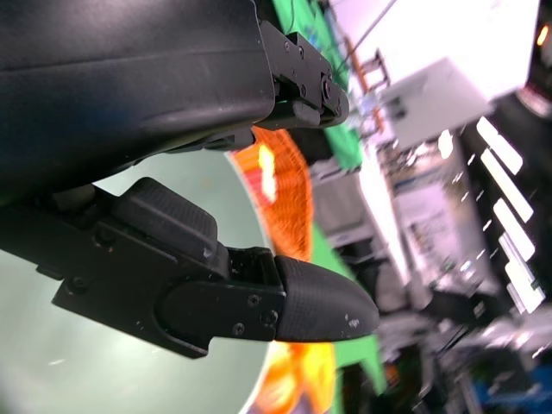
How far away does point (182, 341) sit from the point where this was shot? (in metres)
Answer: 0.077 metres
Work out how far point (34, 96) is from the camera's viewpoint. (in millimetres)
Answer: 45 millimetres
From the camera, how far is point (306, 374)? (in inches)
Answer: 14.8 inches
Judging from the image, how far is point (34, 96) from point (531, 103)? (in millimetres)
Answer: 5814 millimetres
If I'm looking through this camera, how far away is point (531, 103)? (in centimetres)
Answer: 452.8 centimetres
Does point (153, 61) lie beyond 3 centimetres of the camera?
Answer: yes
